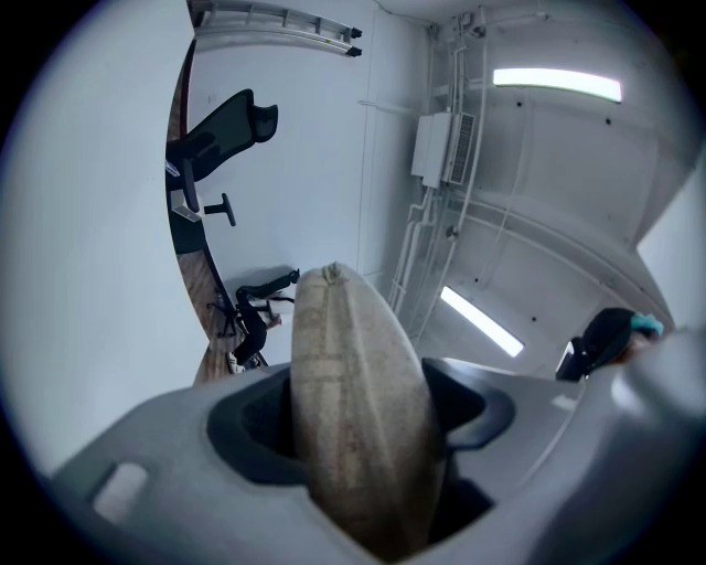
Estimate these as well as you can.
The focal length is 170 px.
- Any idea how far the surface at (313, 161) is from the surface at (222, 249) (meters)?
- 1.43m
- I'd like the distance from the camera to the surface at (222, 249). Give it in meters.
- 1.54m
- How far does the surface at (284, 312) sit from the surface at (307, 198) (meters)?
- 1.31m
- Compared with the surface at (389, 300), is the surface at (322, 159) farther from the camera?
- no
